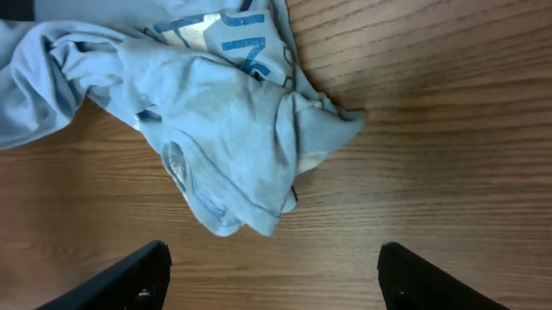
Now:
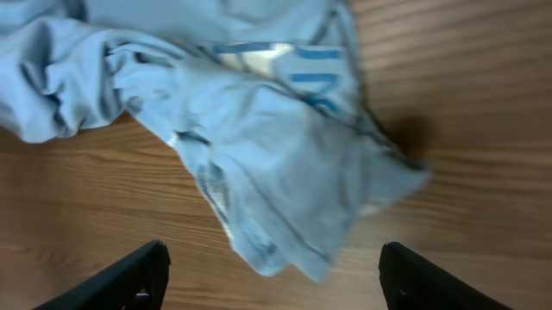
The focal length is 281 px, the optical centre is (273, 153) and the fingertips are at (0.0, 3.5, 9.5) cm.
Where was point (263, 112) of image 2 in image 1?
[200, 83]
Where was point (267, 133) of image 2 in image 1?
[206, 103]
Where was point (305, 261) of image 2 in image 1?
[253, 217]
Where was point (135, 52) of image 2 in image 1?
[76, 42]
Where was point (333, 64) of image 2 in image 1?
[258, 27]
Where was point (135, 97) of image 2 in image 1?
[93, 86]
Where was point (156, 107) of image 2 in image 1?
[115, 92]
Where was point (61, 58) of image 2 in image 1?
[9, 59]
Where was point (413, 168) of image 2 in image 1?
[344, 119]
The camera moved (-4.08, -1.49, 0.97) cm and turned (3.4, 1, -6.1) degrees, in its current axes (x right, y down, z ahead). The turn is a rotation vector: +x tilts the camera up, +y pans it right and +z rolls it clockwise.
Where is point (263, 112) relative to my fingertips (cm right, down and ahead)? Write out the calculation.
In image 1: (200, 83)
Lens distortion: small
With the camera's turn undone = (200, 83) rotated by (-3.4, -1, 6.1) degrees = (203, 93)
Parallax in x = 203 - 263 = -60 px
Pixels from centre = 203 - 273 = -70 px
Depth = (focal length * move right - pixels from centre * move ahead) / parallax = (281 * (-4.08) - (-70) * 0.97) / (-60) = (-1146.48 - (-67.9)) / (-60) = -1078.58 / (-60) = 18.0 cm
Right of the camera = (x - centre x) * depth / focal length = (263 - 273) * 18.0 / 281 = -0.6 cm
Down from the camera = (y - centre y) * depth / focal length = (112 - 153) * 18.0 / 281 = -2.6 cm
From the fingertips = (right, down, depth) - fingertips = (-0.6, -2.6, 18.0) - (0.0, 3.5, 9.5) = (-0.6, -6.1, 8.5) cm
Is that point where the fingertips would close? no
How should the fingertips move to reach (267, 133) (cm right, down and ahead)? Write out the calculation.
In image 1: (206, 103)
Lens distortion: small
With the camera's turn undone = (206, 103) rotated by (-3.4, -1, 6.1) degrees = (206, 113)
Parallax in x = 206 - 267 = -61 px
Pixels from centre = 206 - 273 = -67 px
Depth = (focal length * move right - pixels from centre * move ahead) / parallax = (281 * (-4.08) - (-67) * 0.97) / (-61) = (-1146.48 - (-64.99)) / (-61) = -1081.49 / (-61) = 17.7 cm
Right of the camera = (x - centre x) * depth / focal length = (267 - 273) * 17.7 / 281 = -0.4 cm
Down from the camera = (y - centre y) * depth / focal length = (133 - 153) * 17.7 / 281 = -1.3 cm
From the fingertips = (right, down, depth) - fingertips = (-0.4, -1.3, 17.7) - (0.0, 3.5, 9.5) = (-0.4, -4.8, 8.2) cm
Is that point where the fingertips would close? no
